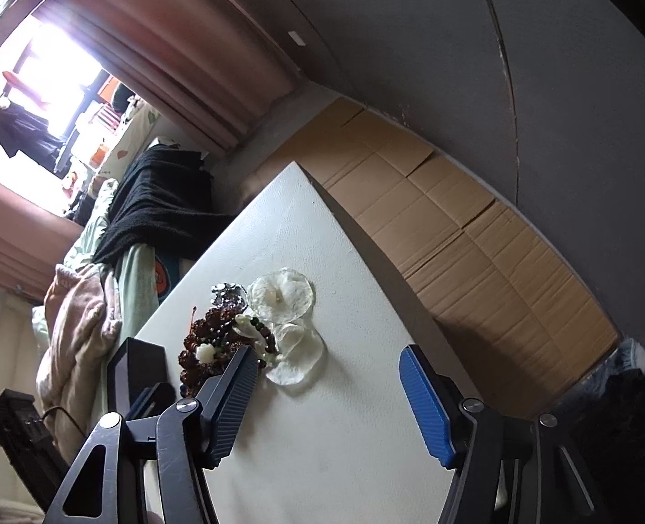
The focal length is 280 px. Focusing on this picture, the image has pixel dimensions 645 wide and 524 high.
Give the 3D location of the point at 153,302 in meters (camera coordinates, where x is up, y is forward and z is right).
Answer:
(-0.088, 0.548, -0.386)

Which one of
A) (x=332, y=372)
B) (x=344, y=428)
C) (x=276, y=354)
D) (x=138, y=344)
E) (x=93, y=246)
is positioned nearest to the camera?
(x=344, y=428)

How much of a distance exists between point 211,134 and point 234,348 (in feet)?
4.725

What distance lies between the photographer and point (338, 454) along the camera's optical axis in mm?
149

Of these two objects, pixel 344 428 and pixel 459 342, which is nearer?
pixel 344 428

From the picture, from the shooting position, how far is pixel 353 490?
0.429 feet

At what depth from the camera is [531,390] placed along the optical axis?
382 millimetres

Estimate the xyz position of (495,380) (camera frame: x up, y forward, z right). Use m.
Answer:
(-0.227, 0.435, 0.340)

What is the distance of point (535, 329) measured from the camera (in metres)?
0.424

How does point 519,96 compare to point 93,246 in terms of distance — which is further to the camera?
point 93,246

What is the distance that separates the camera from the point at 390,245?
69.4 cm

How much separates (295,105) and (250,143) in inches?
12.79

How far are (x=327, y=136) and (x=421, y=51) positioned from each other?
2.196 feet

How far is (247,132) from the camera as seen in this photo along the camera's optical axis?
1416mm

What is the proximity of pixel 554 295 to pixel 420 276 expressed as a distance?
0.316 metres

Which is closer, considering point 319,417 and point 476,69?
point 319,417

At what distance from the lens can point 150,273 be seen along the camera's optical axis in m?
0.603

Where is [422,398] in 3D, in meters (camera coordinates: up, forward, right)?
(-0.043, 0.077, 0.032)

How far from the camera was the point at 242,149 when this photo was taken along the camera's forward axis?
4.727 ft

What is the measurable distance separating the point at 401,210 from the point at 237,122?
111.5cm

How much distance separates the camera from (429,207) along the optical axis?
2.197ft

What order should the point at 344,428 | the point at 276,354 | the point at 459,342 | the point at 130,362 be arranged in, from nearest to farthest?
the point at 344,428 < the point at 276,354 < the point at 130,362 < the point at 459,342
